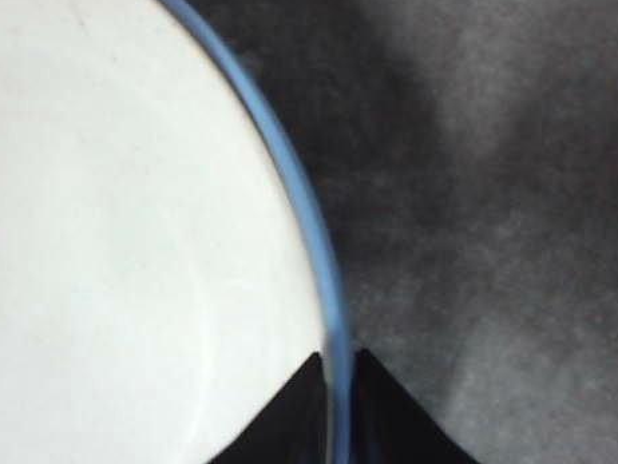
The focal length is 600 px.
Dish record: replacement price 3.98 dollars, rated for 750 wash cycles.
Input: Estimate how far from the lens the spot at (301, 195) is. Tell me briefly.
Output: 5.1 inches or so.
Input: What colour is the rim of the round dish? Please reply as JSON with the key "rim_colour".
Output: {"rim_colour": "blue"}
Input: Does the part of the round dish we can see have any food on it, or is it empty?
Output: The visible part of the dish is empty.
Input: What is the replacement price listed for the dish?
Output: 3.98 dollars
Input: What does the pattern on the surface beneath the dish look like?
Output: It has a mottled, cloudy pattern of lighter and darker patches.
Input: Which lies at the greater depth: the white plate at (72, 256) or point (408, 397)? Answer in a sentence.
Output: That's the white plate at (72, 256).
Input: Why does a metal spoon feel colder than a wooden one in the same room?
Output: Metal conducts heat away from your hand faster than wood does.
